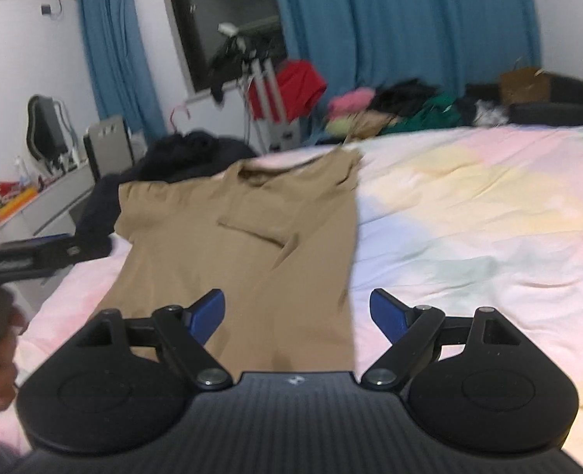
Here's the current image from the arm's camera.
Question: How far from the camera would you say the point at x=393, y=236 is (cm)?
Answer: 37.6 cm

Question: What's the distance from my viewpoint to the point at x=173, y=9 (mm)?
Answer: 1470 mm

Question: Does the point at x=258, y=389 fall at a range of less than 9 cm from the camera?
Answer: Yes

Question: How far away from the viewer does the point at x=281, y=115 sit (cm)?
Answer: 128.1 cm

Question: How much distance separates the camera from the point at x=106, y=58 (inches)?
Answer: 61.8 in

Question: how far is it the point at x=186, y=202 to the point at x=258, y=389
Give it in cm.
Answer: 54.4 cm

